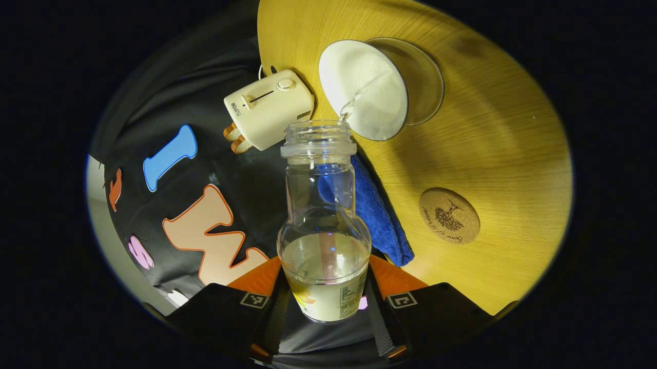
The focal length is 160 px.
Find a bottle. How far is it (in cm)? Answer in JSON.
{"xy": [325, 241], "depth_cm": 8.7}
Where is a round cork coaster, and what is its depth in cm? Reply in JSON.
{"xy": [448, 213], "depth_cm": 16.3}
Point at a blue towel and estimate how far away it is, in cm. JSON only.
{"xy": [400, 251], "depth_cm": 31.5}
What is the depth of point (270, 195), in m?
0.472
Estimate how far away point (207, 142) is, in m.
0.368
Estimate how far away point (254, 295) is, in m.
0.068
